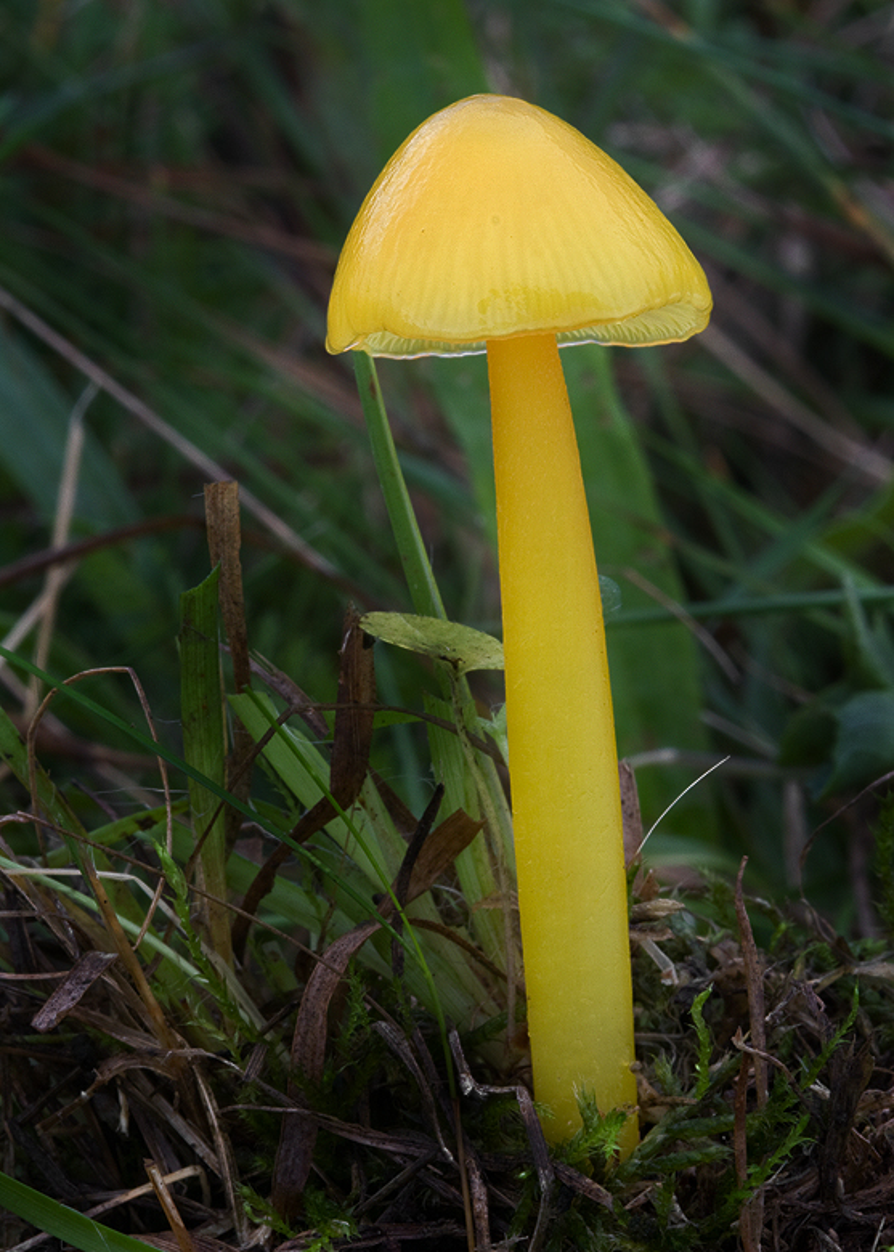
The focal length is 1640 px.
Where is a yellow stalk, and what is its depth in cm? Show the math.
Position in the image: (559, 745)
Edges: (527, 341), (623, 1143)
Span in pixels = √((623 - 527)² + (1143 - 341)²) = 808 px
True span ≈ 5.2 cm
Depth = focal length · true span / span in pixels = 1640 · 5.2 / 808 = 10.6 cm
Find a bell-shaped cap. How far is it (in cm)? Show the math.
Position in the image: (509, 243)
Edges: (349, 239), (692, 256)
Span in pixels = √((692 - 349)² + (256 - 239)²) = 343 px
True span ≈ 2.0 cm
Depth = focal length · true span / span in pixels = 1640 · 2.0 / 343 = 9.6 cm
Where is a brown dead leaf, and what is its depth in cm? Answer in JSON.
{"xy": [73, 989], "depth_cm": 10.4}
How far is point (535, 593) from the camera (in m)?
0.105
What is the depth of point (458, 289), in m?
0.095
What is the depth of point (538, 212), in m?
0.096
